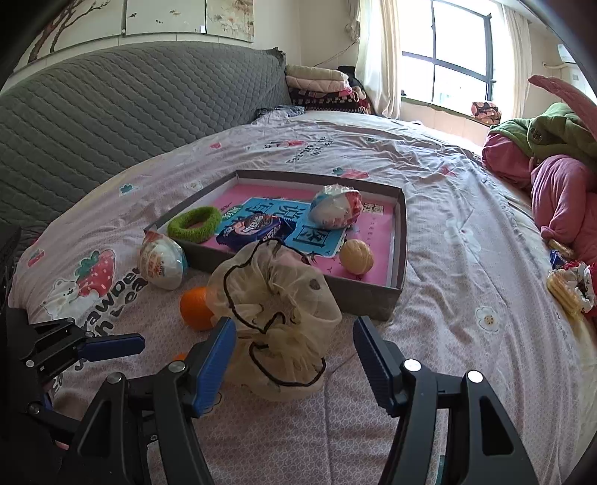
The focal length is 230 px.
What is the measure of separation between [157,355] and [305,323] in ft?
0.442

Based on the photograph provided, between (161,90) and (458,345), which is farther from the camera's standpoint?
(161,90)

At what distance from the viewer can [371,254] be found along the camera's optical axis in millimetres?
202

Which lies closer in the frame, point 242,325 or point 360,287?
point 242,325

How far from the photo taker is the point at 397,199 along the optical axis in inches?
12.61

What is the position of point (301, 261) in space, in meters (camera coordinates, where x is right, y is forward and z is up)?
(0.004, 0.166, 0.000)

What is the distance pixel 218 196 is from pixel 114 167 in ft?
1.857

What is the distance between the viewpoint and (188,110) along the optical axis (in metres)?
0.784

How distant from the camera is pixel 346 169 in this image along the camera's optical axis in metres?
0.458

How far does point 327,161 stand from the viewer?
0.494m

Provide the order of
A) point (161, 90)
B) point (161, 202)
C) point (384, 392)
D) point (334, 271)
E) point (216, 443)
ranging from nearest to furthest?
point (384, 392)
point (216, 443)
point (334, 271)
point (161, 202)
point (161, 90)

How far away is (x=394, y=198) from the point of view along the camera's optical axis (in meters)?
0.324

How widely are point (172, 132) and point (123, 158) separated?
10.37 inches

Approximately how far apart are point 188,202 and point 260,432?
32.2 cm

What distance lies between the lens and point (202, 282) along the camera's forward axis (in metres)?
0.220

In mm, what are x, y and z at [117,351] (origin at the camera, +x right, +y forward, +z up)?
(-138, 127, -70)

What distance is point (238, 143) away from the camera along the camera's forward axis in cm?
61.9
